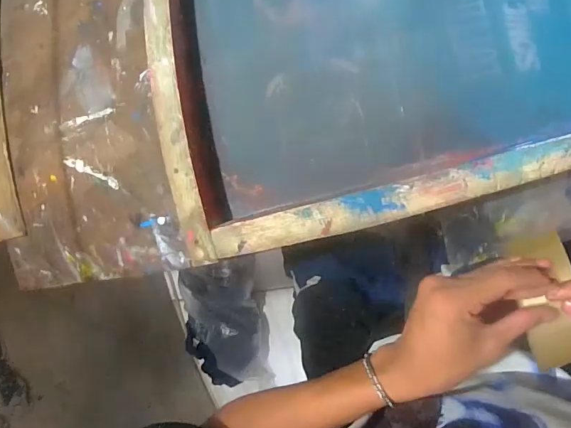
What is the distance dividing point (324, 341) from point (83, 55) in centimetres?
41.9

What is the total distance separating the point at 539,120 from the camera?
13.01 inches

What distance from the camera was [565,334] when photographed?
27.8cm

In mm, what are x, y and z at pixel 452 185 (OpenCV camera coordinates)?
(132, -21, 329)

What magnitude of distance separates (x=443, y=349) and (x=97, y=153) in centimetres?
39.9

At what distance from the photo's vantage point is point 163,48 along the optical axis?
1.221 ft

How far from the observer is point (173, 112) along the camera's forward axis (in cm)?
38.1

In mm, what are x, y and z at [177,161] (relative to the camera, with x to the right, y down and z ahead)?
(-100, -43, 388)

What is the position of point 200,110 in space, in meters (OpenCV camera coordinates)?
(-0.084, -0.091, 0.402)

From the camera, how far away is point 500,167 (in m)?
0.31

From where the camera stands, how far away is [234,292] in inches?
44.00

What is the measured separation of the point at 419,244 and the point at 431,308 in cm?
20.5

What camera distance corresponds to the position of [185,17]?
399 millimetres

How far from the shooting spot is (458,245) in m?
0.39

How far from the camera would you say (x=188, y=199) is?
1.276 feet
